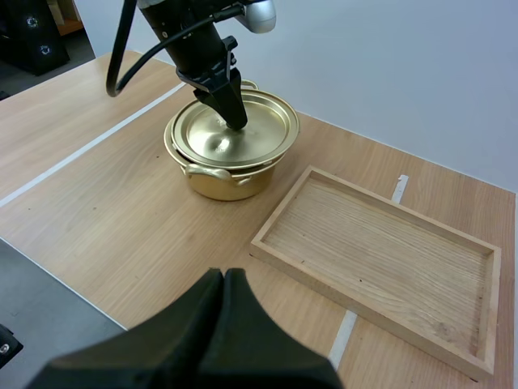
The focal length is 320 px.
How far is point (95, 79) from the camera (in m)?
0.616
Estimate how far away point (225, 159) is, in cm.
37.1
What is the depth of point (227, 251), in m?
0.377
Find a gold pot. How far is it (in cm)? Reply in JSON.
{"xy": [227, 164], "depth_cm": 36.3}
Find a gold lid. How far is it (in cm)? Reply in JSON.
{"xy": [202, 137], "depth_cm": 39.8}
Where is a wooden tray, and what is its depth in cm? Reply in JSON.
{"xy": [422, 279], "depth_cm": 35.8}
